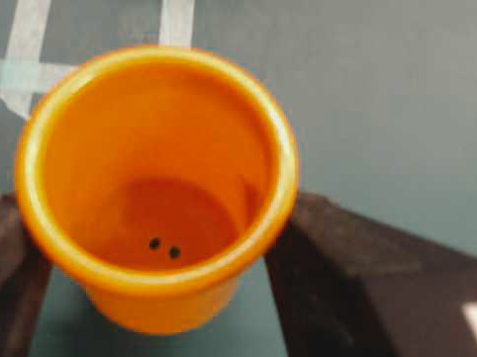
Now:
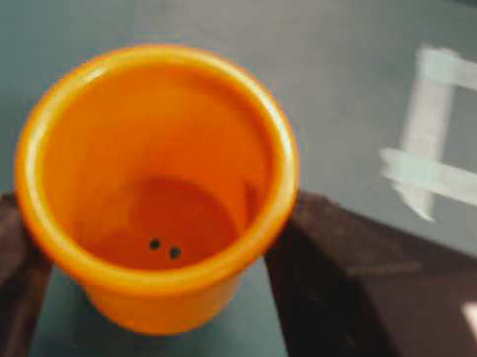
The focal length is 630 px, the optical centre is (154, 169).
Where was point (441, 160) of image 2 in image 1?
[40, 59]
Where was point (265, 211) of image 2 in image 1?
moved
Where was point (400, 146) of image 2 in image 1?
[4, 56]
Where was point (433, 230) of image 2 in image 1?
hidden
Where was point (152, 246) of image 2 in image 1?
moved
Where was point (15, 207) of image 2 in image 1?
on the gripper
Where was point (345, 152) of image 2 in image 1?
out of view
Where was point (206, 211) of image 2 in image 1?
moved
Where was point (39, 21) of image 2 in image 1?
out of view
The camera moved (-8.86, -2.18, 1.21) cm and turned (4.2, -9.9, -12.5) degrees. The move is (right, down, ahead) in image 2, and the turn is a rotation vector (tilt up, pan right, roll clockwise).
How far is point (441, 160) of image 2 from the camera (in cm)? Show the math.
Same point in image 1: (40, 59)
Lens distortion: small
Corrected for the turn = (40, 59) rotated by (-4.2, 9.9, 12.5) degrees = (171, 97)
Parallax in x = 171 − 441 = -270 px
Pixels from centre = 171 − 154 = 17 px
Depth = (focal length × move right − pixels from centre × move ahead) ÷ parallax = (630 × (-8.86) − 17 × 1.21) ÷ (-270) = (-5581.8 − 20.57) ÷ (-270) = -5602.37 ÷ (-270) = 20.7 cm
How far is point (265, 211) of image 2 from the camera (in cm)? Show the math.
Same point in image 1: it moved, so can't triangulate
Estimated depth ≈ 11.9 cm
